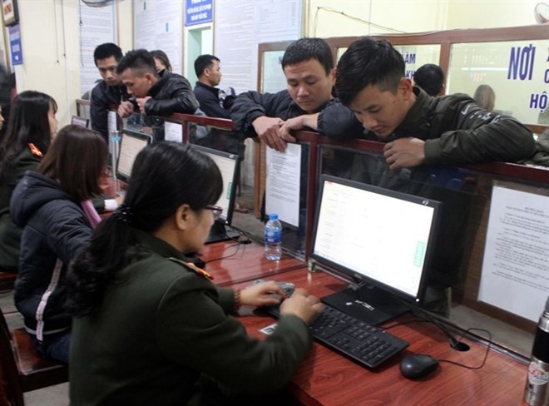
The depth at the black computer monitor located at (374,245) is 2.24 m.
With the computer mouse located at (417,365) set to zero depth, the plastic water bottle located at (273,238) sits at 0.90 m.
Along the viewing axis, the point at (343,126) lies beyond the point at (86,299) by 0.56 m.
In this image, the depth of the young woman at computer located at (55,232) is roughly 2.47 m.
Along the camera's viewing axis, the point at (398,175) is 2.30 m out.
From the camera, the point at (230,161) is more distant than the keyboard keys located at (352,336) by 0.81 m.
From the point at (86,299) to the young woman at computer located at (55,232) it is 0.70 m.
